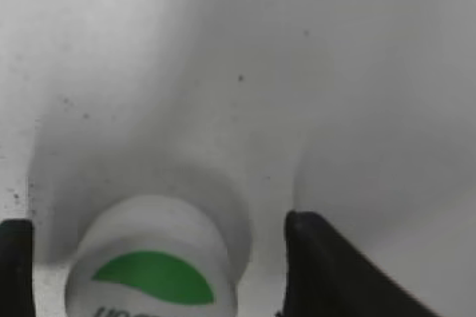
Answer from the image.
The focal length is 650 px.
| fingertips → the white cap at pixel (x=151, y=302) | 0.8 centimeters |
